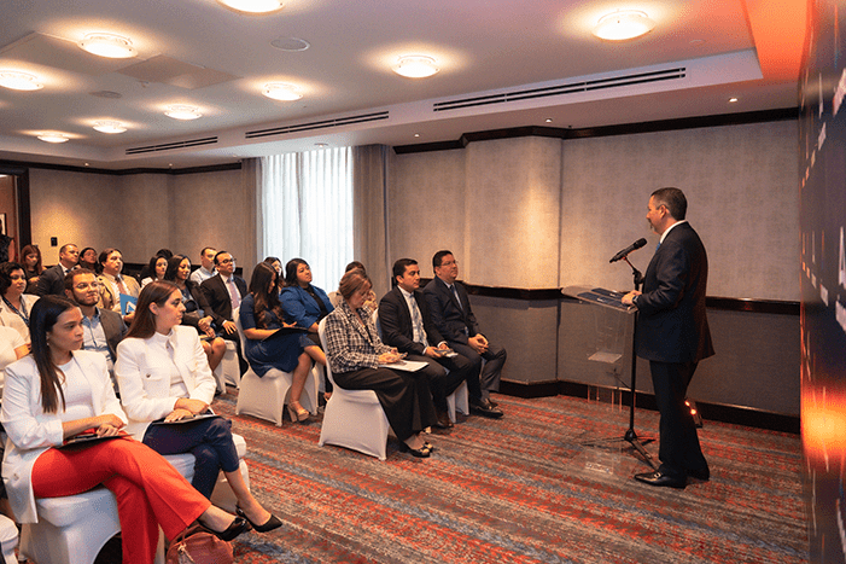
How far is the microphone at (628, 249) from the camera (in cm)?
372.3
